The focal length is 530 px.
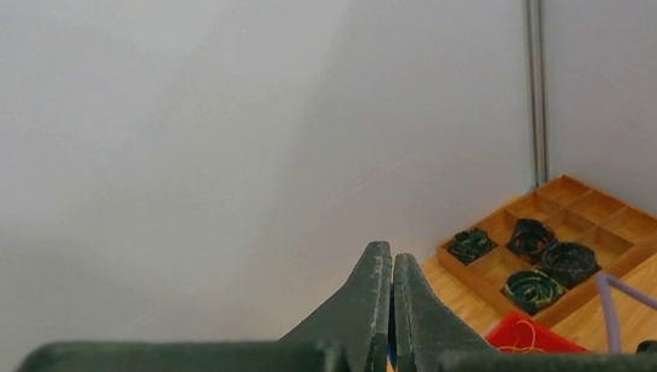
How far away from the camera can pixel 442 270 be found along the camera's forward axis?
3.303ft

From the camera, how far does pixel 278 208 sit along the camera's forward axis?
81.6cm

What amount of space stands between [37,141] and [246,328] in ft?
1.346

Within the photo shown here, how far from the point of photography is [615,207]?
96.4 cm

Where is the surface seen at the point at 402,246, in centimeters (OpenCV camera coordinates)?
(14.2, 11.5, 99.2)

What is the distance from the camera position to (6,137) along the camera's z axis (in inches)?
23.71

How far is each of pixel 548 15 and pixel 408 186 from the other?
1.389 ft

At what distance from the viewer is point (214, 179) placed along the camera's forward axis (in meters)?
0.745

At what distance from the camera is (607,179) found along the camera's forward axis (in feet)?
3.306

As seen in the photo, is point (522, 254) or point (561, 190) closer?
point (522, 254)

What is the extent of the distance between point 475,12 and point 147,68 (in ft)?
1.835

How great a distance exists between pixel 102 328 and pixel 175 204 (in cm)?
18.8

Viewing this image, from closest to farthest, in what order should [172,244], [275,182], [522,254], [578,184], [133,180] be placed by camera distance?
[133,180] → [172,244] → [275,182] → [522,254] → [578,184]

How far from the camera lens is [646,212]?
96.1 cm

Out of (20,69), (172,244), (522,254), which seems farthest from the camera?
(522,254)

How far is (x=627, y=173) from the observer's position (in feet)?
3.162

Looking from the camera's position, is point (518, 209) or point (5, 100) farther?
point (518, 209)

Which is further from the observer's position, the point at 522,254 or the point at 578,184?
the point at 578,184

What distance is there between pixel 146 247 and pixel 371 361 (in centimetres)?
70.0

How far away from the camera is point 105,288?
71.1 centimetres

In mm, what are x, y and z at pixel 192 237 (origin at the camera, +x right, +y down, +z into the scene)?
(-185, 72, 757)

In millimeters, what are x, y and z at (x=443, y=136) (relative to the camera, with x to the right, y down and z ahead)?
(215, -91, 960)

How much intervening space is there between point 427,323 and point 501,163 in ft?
3.466
